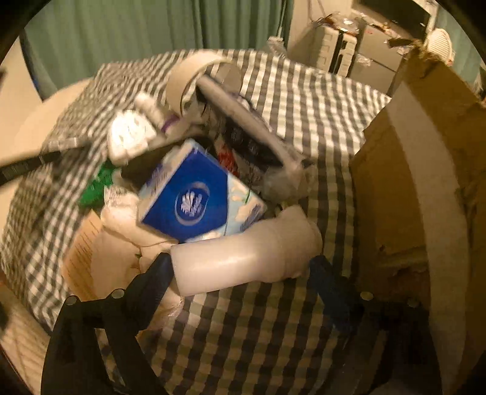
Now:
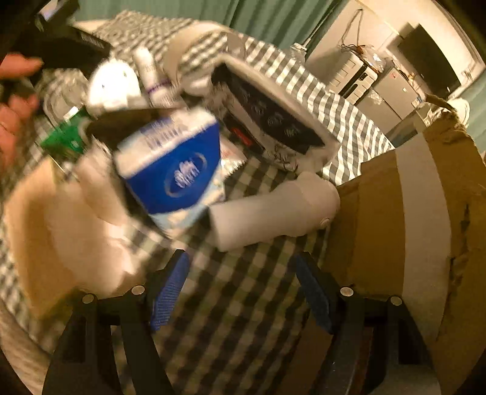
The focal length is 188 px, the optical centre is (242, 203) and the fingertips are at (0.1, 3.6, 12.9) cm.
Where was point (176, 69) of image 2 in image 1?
[179, 104]
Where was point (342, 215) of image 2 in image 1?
[362, 186]
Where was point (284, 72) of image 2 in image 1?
[273, 71]
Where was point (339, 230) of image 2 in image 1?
[363, 202]
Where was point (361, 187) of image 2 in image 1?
[368, 154]
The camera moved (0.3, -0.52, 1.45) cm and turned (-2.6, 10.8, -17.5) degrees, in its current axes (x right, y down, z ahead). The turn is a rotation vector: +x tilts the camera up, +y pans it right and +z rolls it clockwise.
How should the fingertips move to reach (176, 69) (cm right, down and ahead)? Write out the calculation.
Same point in image 1: (179, 104)
Lens distortion: too large to triangulate
Estimated depth ≈ 12.6 cm
Right of the camera ≈ -5.8 cm
Down from the camera ≈ -11.8 cm
Offset = (right, down, depth) - fingertips = (-5.8, -11.8, 12.6) - (0.1, 3.6, 12.9) = (-5.9, -15.4, -0.3) cm
Would the fingertips close on that exact spot? no
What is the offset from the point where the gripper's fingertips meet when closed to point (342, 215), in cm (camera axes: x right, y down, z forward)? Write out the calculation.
Same point in image 1: (362, 186)
Lens distortion: too large to triangulate
Estimated depth ≈ 15.0 cm
Right of the camera ≈ 8.9 cm
Down from the camera ≈ 1.1 cm
Offset = (right, down, depth) - fingertips = (8.9, 1.1, 15.0) - (0.1, 3.6, 12.9) = (8.8, -2.5, 2.1) cm
Would the fingertips close on that exact spot? no
